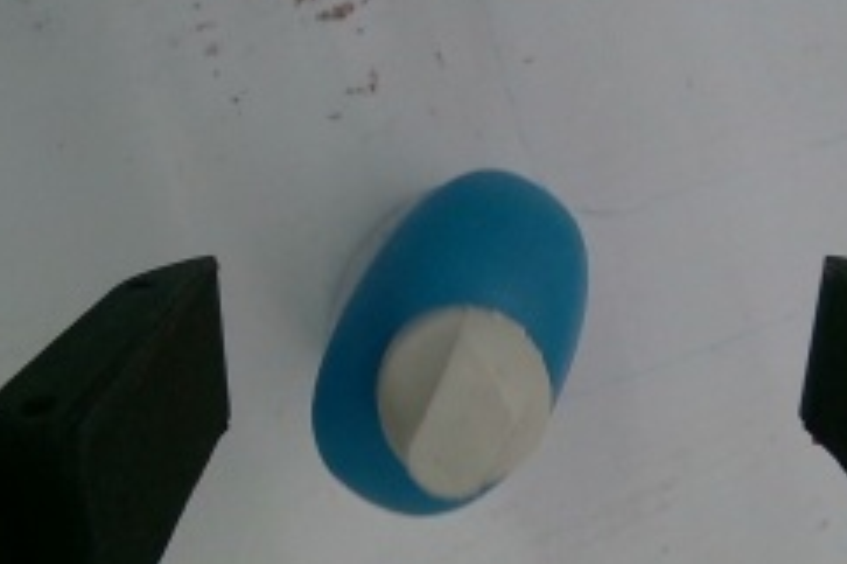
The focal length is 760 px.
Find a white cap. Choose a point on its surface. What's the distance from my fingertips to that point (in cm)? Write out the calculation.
Where the fingertips would meet: pixel (503, 299), depth ≈ 11.2 cm
White cap: pixel (463, 376), depth ≈ 13.6 cm
Ahead = object depth - fingertip depth = 13.6 - 11.2 = 2.4 cm
Right of the fingertips ≈ -0.5 cm
Down from the fingertips ≈ 1.5 cm
Total distance = √(ahead² + right² + down²) = √(2.4² + (-0.5)² + 1.5²) = 2.9 cm
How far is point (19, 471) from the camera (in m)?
0.064
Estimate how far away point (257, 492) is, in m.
0.325
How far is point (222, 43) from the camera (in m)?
0.318
